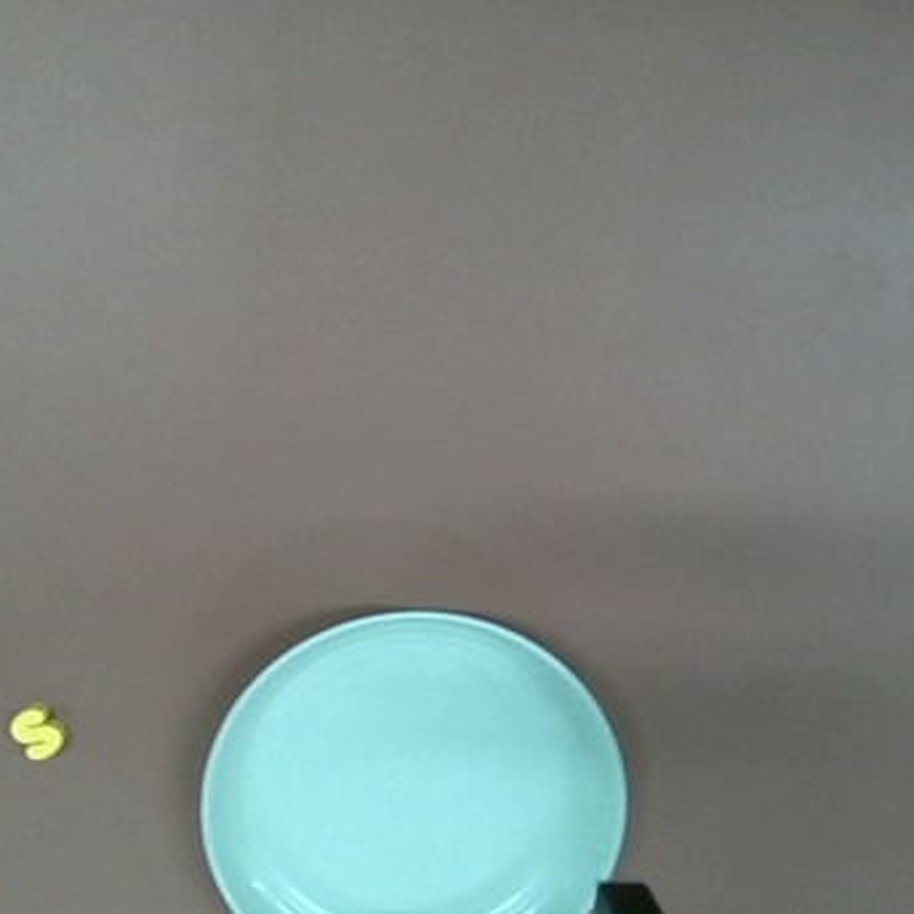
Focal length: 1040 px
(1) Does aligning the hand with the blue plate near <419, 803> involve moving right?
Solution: yes
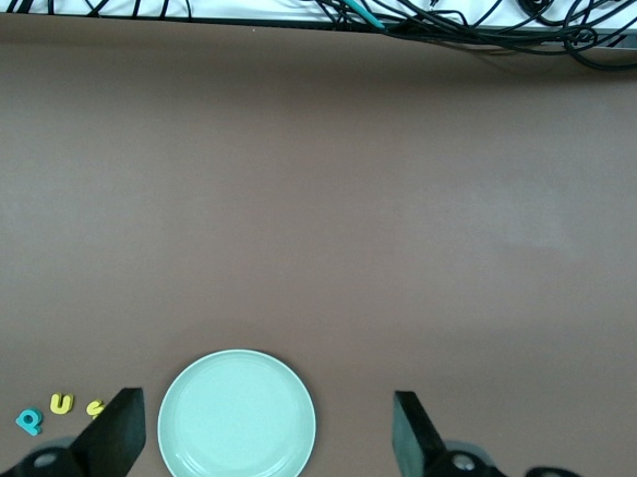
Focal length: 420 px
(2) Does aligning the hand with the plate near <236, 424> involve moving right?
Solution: no
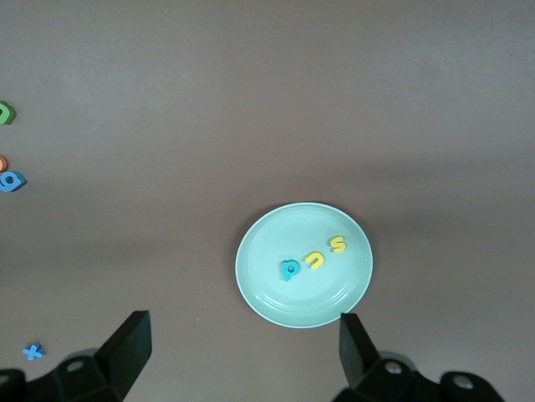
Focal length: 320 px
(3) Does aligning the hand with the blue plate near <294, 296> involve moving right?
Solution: yes
